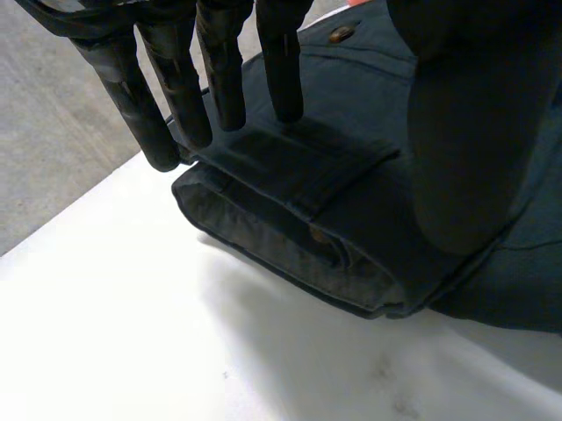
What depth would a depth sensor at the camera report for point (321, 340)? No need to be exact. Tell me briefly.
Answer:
The depth of point (321, 340) is 224 mm.
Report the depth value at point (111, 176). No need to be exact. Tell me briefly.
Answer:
The camera depth at point (111, 176) is 638 mm.
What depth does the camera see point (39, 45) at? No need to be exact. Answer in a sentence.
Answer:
Seen from the camera, point (39, 45) lies at a depth of 567 mm.
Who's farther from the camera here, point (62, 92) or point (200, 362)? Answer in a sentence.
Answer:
Looking at point (62, 92) and point (200, 362), the one further back is point (62, 92).
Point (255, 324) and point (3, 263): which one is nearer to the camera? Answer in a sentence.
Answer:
In this photo, of point (255, 324) and point (3, 263), the one closer to the camera is point (255, 324).
